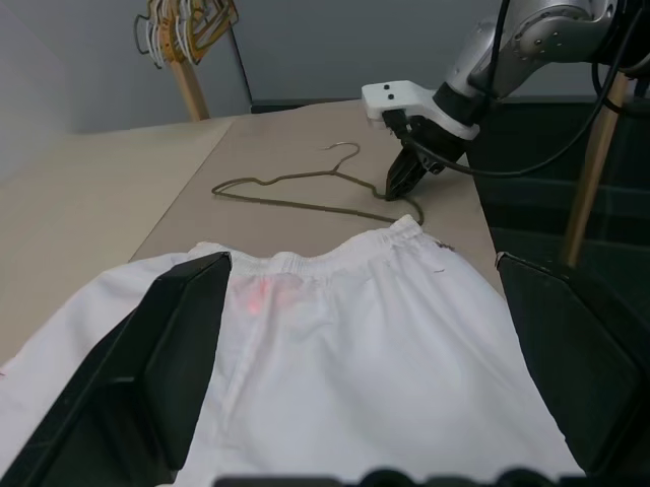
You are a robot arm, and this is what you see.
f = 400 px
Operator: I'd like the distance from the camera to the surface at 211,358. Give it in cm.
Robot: Approximately 8.8 centimetres.
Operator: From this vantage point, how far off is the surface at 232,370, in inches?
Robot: Approximately 10.9 inches.
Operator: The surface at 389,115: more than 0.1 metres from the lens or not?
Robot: Yes.
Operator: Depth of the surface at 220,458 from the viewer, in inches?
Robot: Approximately 9.2 inches.
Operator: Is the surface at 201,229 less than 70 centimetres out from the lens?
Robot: Yes.
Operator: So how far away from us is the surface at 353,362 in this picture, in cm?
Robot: Approximately 27.2 centimetres.
